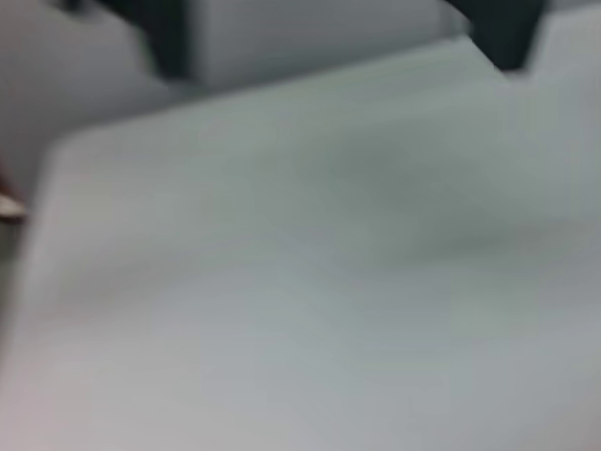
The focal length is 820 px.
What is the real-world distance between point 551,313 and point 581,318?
0.013 meters

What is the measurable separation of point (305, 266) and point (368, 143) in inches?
5.06

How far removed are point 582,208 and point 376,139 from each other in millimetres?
157

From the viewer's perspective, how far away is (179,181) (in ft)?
1.809

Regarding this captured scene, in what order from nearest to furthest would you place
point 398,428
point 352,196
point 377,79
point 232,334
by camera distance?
point 398,428, point 232,334, point 352,196, point 377,79

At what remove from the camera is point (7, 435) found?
1.280ft

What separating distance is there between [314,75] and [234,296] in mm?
267

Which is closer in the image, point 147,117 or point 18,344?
point 18,344

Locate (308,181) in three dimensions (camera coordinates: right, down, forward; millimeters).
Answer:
(5, -28, 514)

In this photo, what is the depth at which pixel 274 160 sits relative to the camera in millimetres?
546

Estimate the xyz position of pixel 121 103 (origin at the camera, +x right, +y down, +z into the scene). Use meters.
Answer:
(-0.148, -0.101, 0.692)

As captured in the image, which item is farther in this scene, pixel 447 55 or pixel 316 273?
pixel 447 55

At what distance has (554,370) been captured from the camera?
0.342 meters

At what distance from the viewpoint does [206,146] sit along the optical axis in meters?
0.587

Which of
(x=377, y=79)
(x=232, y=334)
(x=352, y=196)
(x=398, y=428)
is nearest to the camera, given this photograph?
(x=398, y=428)

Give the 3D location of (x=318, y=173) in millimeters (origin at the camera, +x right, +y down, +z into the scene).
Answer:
(11, -33, 519)

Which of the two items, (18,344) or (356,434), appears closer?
(356,434)

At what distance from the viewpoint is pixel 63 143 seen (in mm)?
642

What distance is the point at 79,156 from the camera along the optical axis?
24.21 inches

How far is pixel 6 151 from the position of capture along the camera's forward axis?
2.325ft

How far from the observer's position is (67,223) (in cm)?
53.8

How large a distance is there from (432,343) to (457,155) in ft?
0.533

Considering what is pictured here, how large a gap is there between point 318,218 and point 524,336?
15.6cm
